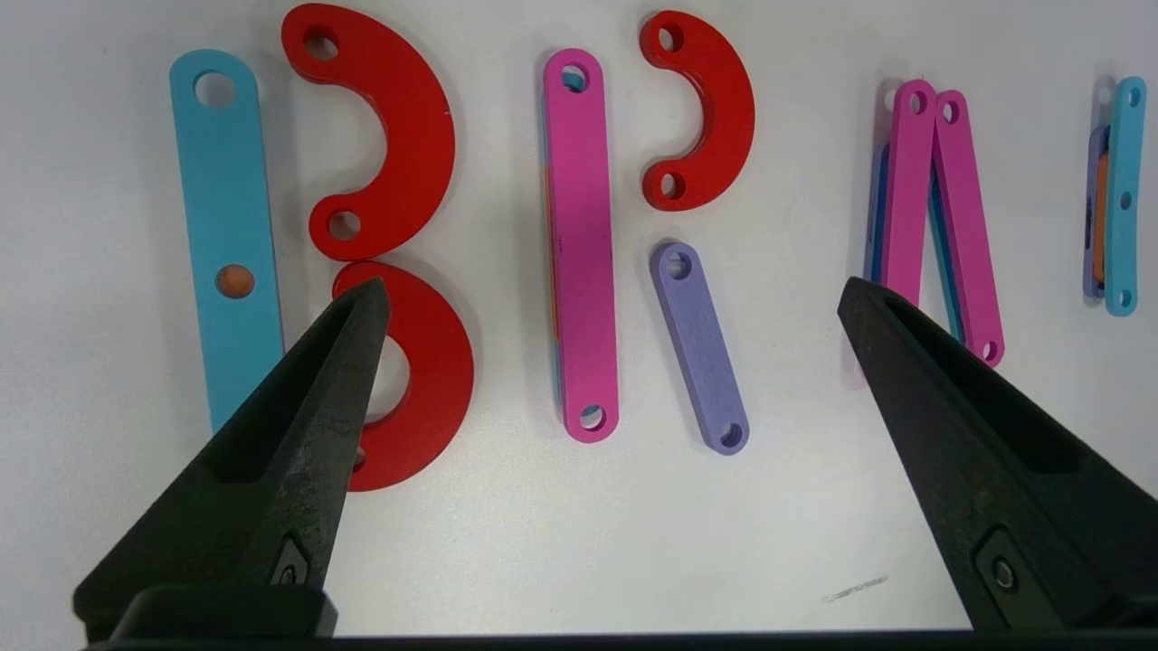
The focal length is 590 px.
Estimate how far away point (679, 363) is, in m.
0.224
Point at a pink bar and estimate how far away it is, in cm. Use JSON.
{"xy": [573, 109], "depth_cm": 19.1}
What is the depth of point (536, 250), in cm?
20.0
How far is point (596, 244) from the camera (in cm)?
19.9
